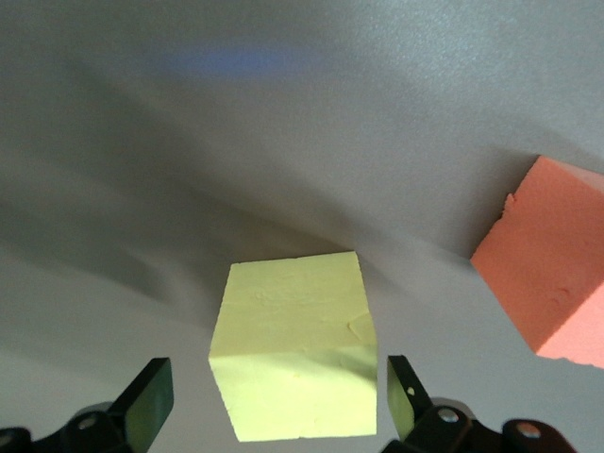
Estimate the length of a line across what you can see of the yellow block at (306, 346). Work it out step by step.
True size ~ 5.9 cm
Edge pixels: (210, 351), (377, 343)
Apparent size = sqrt((377 - 210)**2 + (351 - 343)**2) = 167 px
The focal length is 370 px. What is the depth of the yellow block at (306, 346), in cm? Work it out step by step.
Distance from the camera = focal length * true size / apparent size = 370 * 5.9 / 167 = 13.1 cm
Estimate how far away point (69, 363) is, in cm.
21.8
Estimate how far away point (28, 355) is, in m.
0.214
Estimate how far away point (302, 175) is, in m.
0.154
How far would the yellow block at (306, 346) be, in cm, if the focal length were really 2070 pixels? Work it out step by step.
Distance from the camera = focal length * true size / apparent size = 2070 * 5.9 / 167 = 73.1 cm
